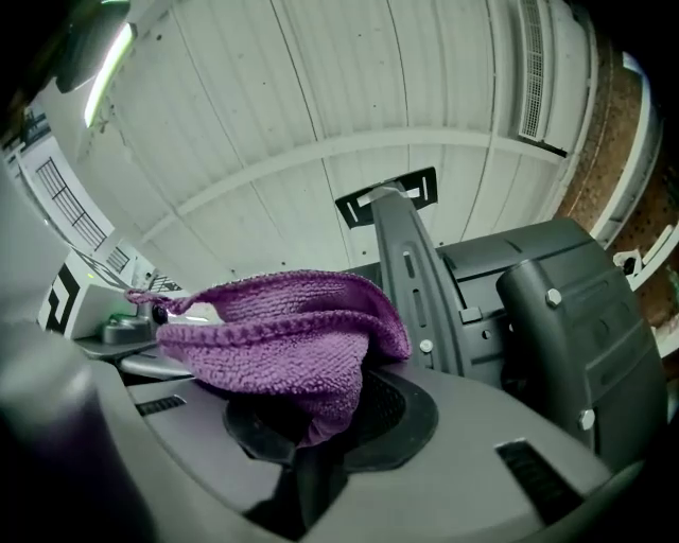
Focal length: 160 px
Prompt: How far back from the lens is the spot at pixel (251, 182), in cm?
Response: Approx. 132.0 cm

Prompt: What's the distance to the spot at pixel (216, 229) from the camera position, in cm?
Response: Approx. 175.2 cm

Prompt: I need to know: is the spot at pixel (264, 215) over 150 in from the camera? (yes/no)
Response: No

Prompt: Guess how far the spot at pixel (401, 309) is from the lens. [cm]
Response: Approx. 16.4 cm

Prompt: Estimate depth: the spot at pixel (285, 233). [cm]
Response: Approx. 183.4 cm

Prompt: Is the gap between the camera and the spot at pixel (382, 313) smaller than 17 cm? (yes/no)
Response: Yes

